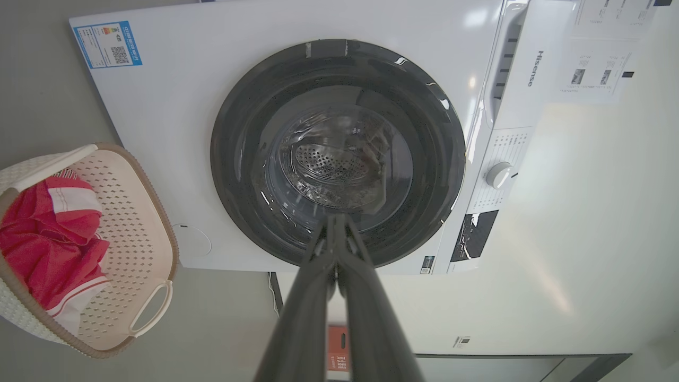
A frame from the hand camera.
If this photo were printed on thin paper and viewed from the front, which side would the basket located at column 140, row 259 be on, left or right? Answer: Left.
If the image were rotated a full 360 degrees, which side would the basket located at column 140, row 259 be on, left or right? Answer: Left.
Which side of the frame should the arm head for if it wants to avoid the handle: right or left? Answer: Right.
